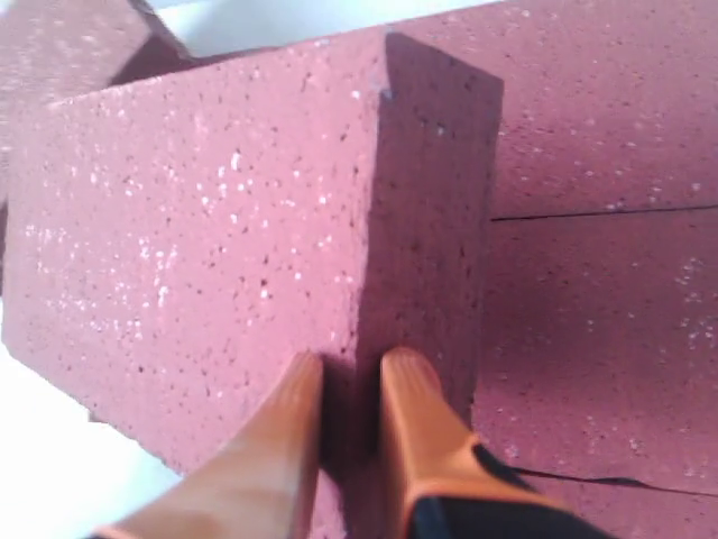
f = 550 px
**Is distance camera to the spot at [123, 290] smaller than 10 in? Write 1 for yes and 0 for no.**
1

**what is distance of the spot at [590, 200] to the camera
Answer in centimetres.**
25.6 cm from the camera.

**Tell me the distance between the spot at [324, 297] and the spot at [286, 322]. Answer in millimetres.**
Looks like 14 mm.

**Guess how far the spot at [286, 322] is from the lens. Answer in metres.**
Roughly 0.124 m from the viewpoint.

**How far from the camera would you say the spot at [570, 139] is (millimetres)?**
Its depth is about 264 mm.

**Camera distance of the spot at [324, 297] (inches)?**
Close to 4.6 in.

